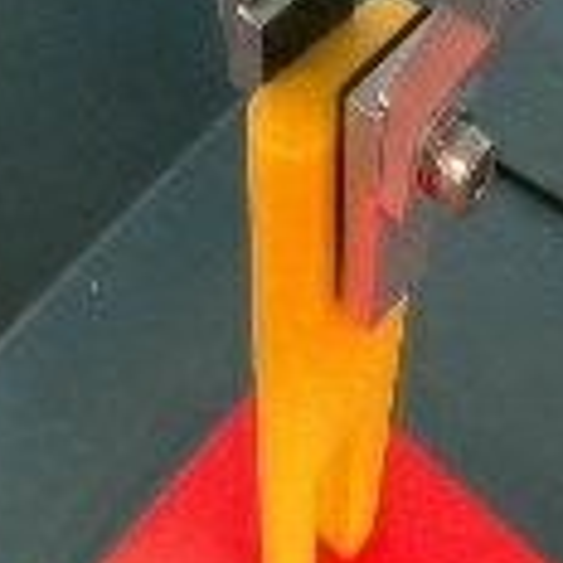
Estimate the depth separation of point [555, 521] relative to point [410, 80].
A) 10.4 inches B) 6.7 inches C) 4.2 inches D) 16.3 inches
B)
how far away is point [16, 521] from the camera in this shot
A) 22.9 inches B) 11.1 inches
B)
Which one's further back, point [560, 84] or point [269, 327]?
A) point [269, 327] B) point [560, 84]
B)
